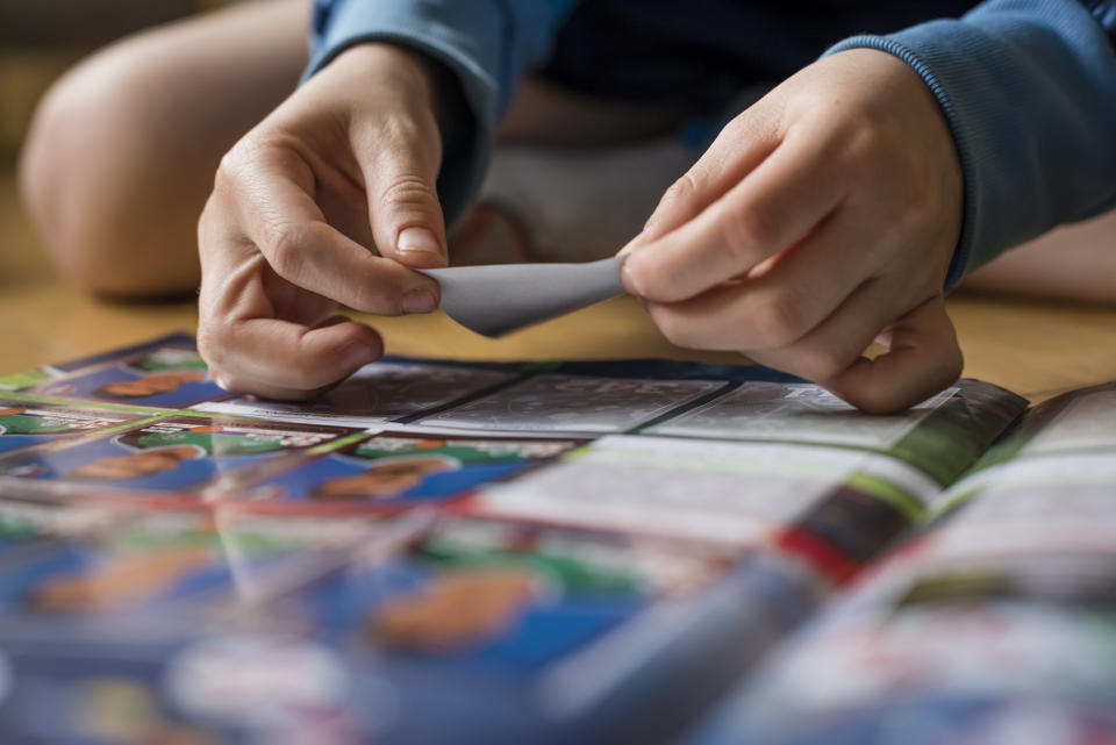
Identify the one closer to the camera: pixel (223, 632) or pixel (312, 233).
Pixel (223, 632), by the look of it.
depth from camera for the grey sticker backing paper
The camera is 38.6 centimeters from the grey sticker backing paper.
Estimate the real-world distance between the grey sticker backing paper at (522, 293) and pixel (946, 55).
roughly 12.0 centimeters
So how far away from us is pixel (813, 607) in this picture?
28.5 centimeters, roughly.
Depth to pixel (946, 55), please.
I'd estimate 39.9 centimeters.
